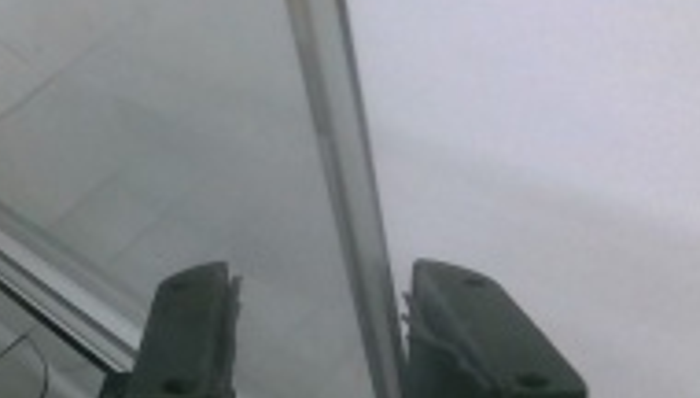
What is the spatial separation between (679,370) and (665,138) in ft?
0.275

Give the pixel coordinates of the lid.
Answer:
(337, 171)

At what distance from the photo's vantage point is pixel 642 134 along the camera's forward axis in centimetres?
25.6

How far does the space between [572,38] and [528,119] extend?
4.5 cm

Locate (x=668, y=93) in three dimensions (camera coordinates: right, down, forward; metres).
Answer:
(0.098, -0.032, 0.267)

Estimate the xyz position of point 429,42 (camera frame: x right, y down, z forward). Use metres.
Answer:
(0.028, -0.057, 0.309)

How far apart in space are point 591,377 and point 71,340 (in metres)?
0.122

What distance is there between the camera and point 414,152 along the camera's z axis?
0.870 ft

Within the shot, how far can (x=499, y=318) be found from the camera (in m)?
0.088

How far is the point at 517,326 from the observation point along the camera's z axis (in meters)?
0.086

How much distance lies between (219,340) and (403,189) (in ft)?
0.569

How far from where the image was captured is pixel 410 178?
25.6cm

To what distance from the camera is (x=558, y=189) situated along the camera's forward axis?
24.3cm

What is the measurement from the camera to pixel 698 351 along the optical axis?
197mm

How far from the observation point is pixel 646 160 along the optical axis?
0.247 meters

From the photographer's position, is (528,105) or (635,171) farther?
(528,105)
